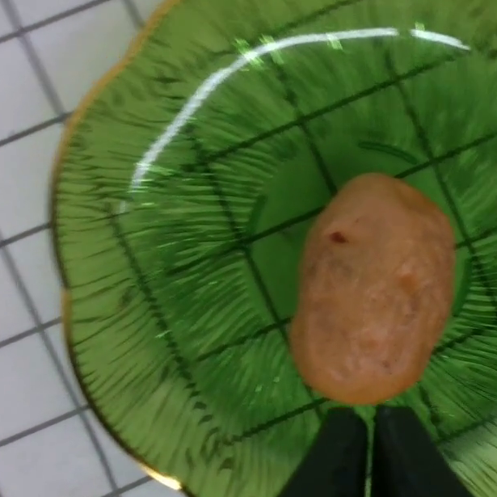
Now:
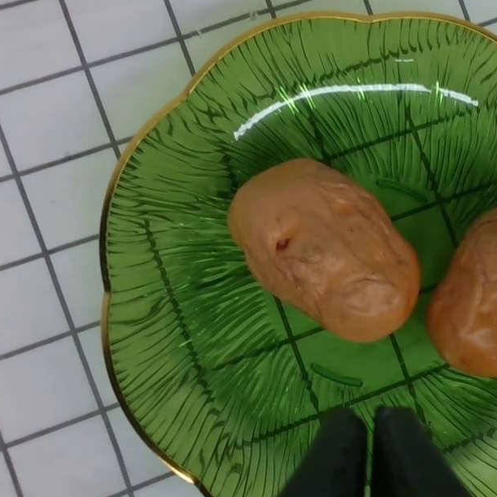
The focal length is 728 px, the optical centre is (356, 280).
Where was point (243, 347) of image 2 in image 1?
[227, 335]
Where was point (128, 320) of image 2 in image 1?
[92, 316]
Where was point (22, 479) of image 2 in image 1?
[2, 486]
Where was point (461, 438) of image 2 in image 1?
[469, 421]
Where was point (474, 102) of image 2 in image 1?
[463, 45]
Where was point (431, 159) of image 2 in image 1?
[419, 113]
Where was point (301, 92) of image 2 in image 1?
[264, 45]
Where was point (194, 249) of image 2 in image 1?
[162, 231]
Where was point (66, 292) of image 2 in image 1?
[28, 286]
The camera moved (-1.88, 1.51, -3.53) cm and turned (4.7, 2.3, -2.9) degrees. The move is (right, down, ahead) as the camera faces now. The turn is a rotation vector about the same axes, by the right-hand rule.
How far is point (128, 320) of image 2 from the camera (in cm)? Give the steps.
Match in image 1: (92, 316)
Lens distortion: small
Without the rotation = (92, 316) rotated by (-4.7, -2.3, 2.9) degrees = (53, 363)
Shift in x = 53 - 128 = -75 px
Pixels from centre = 53 - 356 = -303 px
Depth = (focal length · move right - pixels from centre · move ahead) / shift = (728 · (-1.88) - (-303) · (-3.53)) / (-75) = (-1368.64 - 1069.59) / (-75) = -2438.23 / (-75) = 32.5 cm
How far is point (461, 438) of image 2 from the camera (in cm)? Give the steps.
Match in image 1: (469, 421)
Lens distortion: small
Without the rotation = (469, 421) rotated by (-4.7, -2.3, 2.9) degrees = (432, 488)
Shift in y = 488 - 438 = 50 px
Pixels from centre = 488 - 280 = 208 px
Depth = (focal length · move down - pixels from centre · move ahead) / shift = (728 · 1.51 - 208 · (-3.53)) / 50 = (1099.28 - (-734.24)) / 50 = 1833.52 / 50 = 36.7 cm
